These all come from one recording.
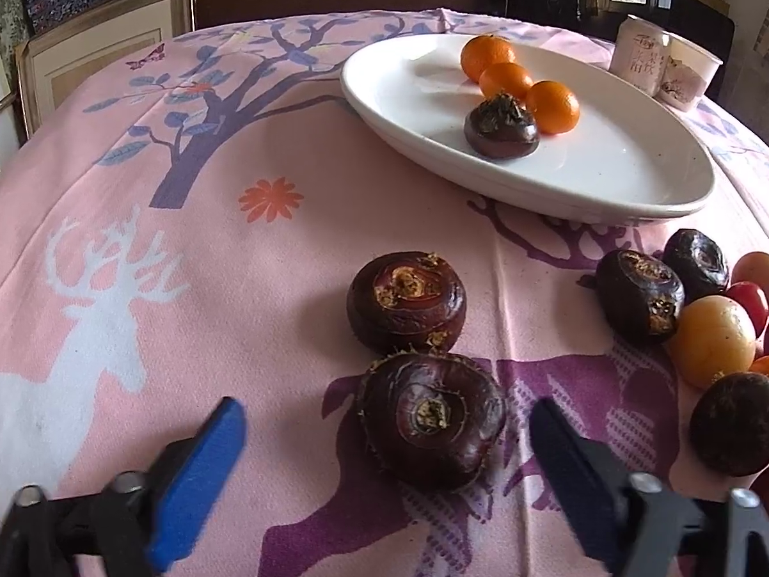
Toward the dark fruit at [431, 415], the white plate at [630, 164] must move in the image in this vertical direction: down.
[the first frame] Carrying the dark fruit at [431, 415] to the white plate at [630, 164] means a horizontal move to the right in the frame.
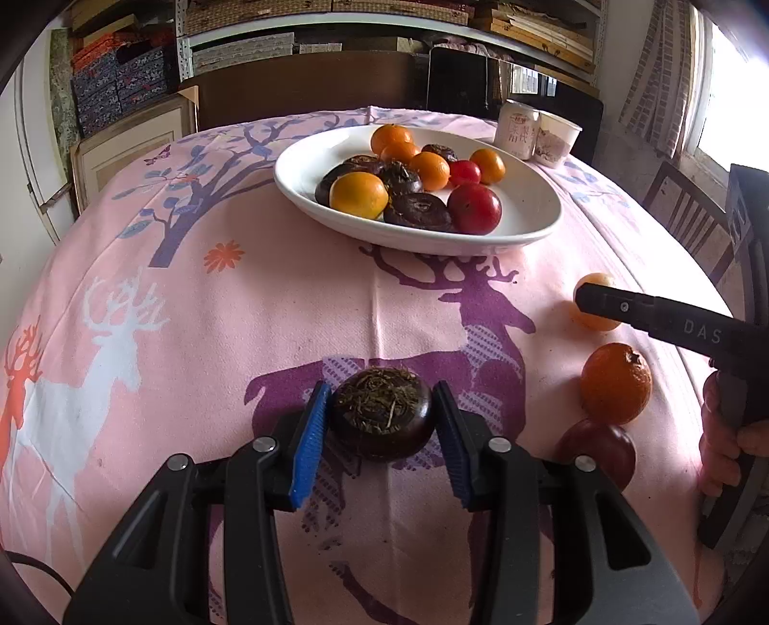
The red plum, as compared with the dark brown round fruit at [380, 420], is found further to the right in the image.
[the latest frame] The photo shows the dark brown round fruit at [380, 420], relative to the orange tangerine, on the left.
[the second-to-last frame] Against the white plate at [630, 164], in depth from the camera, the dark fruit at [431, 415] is closer.
